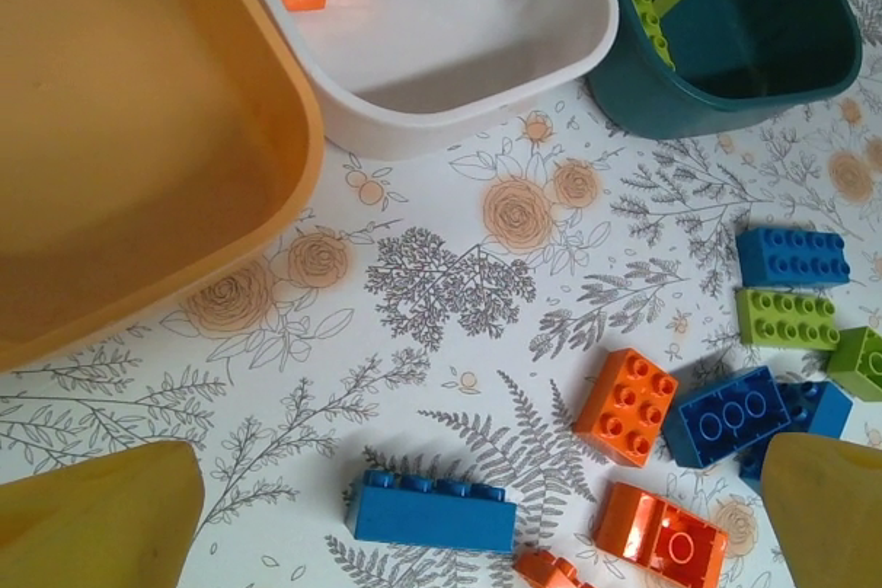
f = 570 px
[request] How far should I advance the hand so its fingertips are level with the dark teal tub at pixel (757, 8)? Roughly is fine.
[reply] roughly 347 mm
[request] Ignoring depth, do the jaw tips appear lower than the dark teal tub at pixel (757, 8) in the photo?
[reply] yes
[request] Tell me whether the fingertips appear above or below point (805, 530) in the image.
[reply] above
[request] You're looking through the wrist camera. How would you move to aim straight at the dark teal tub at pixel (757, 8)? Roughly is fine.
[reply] right: 191 mm, up: 57 mm
